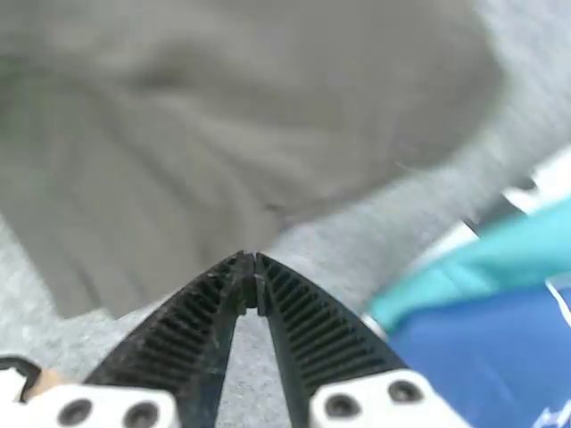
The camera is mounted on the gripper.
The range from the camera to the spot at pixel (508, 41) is 170 millimeters.
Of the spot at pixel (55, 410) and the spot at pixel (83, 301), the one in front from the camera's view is the spot at pixel (55, 410).
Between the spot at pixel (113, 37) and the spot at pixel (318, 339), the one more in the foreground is the spot at pixel (318, 339).
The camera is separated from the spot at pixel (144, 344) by 89 millimeters.
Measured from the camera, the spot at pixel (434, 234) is 201 millimeters away.
